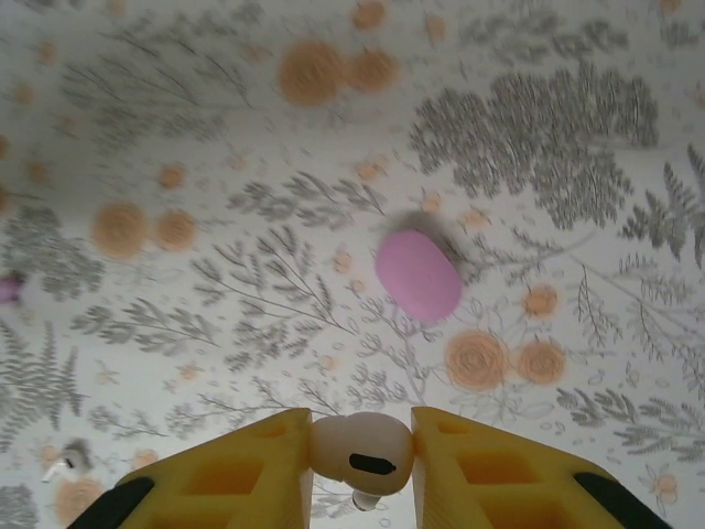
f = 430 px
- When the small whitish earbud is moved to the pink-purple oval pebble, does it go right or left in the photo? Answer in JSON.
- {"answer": "right"}
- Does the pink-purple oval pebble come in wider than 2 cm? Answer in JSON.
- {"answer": true}
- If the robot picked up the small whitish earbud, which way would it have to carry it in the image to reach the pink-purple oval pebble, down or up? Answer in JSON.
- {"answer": "up"}
